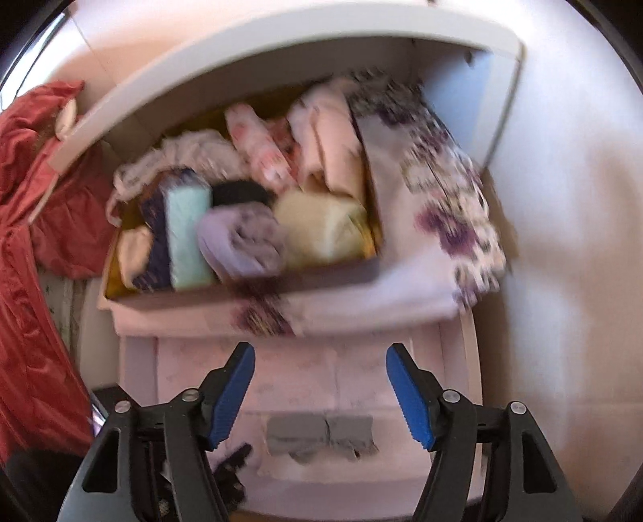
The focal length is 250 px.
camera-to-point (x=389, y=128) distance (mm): 279
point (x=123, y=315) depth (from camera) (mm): 242
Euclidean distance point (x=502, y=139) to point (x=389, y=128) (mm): 149
